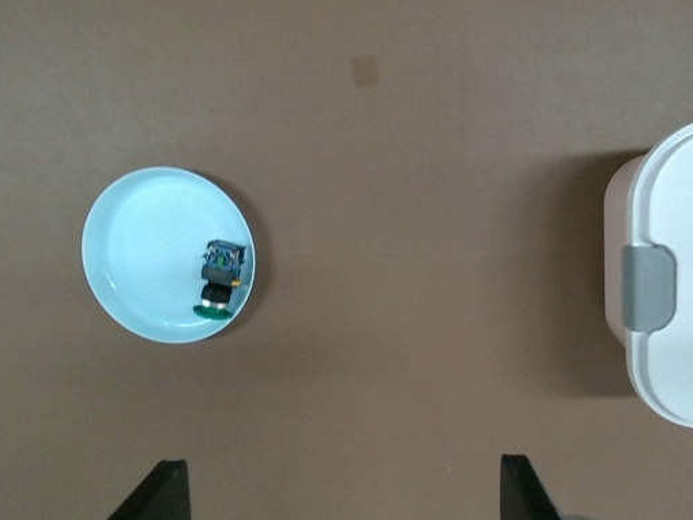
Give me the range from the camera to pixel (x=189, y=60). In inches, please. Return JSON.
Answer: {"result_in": 21.3}
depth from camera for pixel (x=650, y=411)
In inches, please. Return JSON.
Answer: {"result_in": 21.1}
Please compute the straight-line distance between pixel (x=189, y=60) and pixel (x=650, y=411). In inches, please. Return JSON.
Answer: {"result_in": 23.6}
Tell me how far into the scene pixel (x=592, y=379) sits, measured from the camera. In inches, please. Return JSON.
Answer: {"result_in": 21.2}
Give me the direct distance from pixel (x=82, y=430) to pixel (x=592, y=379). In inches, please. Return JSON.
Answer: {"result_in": 22.7}
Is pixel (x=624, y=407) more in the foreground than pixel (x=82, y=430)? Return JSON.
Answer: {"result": true}
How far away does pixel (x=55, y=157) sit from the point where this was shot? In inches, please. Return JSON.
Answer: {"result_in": 22.6}
